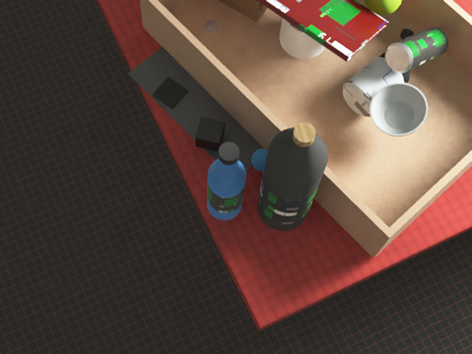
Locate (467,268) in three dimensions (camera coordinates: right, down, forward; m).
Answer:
(0.594, 0.234, 2.048)

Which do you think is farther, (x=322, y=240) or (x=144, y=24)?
(x=144, y=24)

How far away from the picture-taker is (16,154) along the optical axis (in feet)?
6.91

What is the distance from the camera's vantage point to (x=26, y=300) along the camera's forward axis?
1.97 metres

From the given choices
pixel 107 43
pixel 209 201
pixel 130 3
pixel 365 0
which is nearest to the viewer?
pixel 209 201

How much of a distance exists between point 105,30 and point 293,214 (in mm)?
1177

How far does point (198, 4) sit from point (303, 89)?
26.3 centimetres

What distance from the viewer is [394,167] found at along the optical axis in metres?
1.41

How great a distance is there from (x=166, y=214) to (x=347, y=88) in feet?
2.64

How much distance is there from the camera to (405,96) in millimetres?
1384

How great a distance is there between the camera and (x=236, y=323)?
6.466 feet

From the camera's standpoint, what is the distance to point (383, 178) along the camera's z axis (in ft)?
4.59

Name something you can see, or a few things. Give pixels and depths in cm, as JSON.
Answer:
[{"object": "block", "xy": [209, 134], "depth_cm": 137.3}, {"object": "ball", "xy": [259, 159], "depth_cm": 136.2}]

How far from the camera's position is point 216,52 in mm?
1475

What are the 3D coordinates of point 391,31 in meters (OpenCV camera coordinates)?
(0.294, -0.275, 1.508)

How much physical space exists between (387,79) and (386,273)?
77.7 centimetres

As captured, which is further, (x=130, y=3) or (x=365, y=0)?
(x=130, y=3)

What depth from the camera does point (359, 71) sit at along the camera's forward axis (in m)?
1.41
